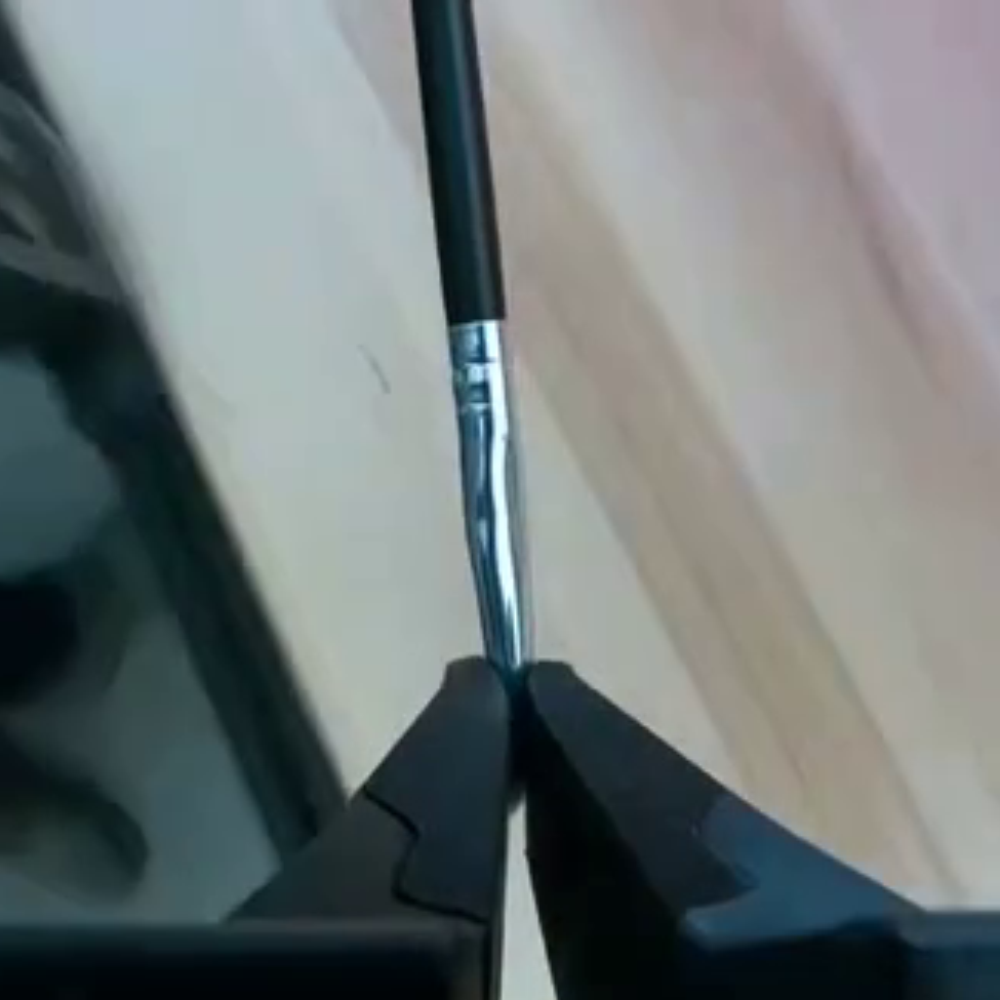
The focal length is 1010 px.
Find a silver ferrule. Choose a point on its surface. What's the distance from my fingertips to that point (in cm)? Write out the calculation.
Where the fingertips would meet: at (533, 720), depth ≈ 10.9 cm
Silver ferrule: at (484, 404), depth ≈ 10.0 cm
Forward = object depth - fingertip depth = 10.0 - 10.9 = -0.9 cm
Right of the fingertips ≈ -0.6 cm
Down from the fingertips ≈ -3.3 cm
Total distance = sqrt(forward^2 + right^2 + down^2) = sqrt((-0.9)^2 + (-0.6)^2 + (-3.3)^2) = 3.5 cm
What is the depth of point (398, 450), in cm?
19.9
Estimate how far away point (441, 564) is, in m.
0.196
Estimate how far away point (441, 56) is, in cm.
9.9
